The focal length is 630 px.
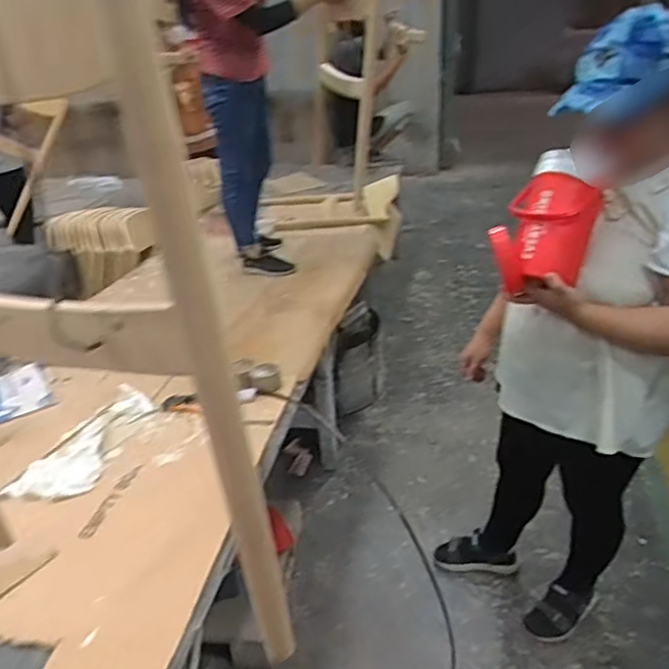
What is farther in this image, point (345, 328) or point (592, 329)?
point (345, 328)

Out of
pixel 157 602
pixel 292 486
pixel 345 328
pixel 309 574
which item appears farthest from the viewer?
pixel 345 328

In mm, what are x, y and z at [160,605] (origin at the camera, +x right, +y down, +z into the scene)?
(-309, 482, 1125)

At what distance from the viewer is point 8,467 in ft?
4.92

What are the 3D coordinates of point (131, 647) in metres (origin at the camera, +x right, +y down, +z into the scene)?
(-0.345, 0.530, 1.072)

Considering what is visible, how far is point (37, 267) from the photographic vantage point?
2391 mm

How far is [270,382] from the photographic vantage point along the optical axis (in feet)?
5.56

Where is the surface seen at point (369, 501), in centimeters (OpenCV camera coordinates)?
(12.3, 58.2, 220.8)

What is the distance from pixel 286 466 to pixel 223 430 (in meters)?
1.89

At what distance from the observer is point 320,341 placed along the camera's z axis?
6.983ft

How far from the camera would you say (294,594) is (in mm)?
1868

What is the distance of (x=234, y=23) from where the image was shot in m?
2.02

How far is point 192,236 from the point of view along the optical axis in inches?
18.96

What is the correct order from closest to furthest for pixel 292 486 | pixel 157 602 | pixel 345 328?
pixel 157 602
pixel 292 486
pixel 345 328

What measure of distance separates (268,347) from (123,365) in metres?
1.65

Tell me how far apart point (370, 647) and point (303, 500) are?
693 mm

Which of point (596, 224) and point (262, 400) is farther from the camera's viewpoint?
point (262, 400)

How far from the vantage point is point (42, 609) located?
1151 millimetres

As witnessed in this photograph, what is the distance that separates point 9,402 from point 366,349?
1416mm

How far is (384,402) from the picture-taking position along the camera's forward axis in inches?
105.35

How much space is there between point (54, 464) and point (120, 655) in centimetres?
58.7

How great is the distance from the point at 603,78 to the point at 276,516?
1.43 meters
